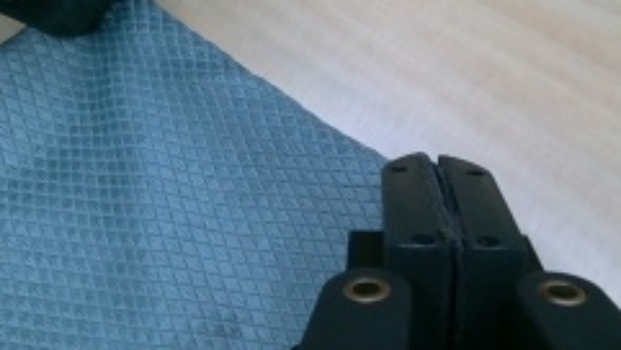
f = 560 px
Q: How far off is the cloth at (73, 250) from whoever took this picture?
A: ~4.6 inches.
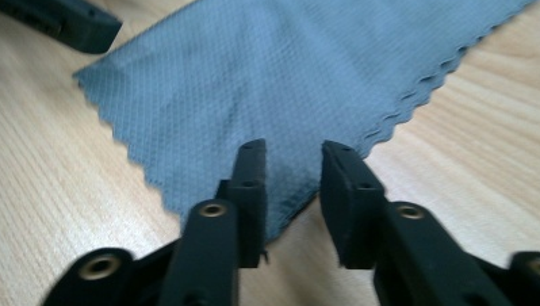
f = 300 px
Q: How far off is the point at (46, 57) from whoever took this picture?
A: ~6.1 inches.
